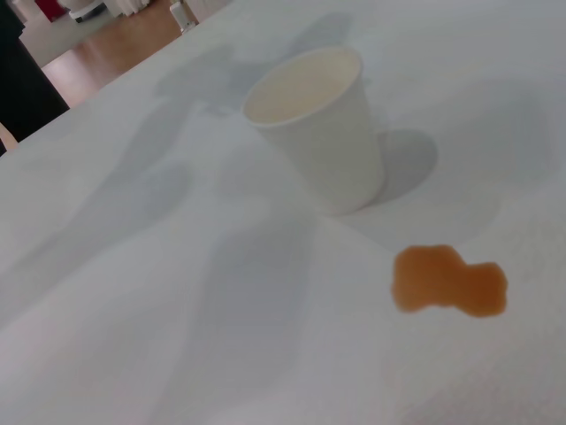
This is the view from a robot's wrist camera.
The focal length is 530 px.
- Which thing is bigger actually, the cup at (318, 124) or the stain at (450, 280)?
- the cup
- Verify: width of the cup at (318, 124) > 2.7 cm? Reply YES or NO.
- YES
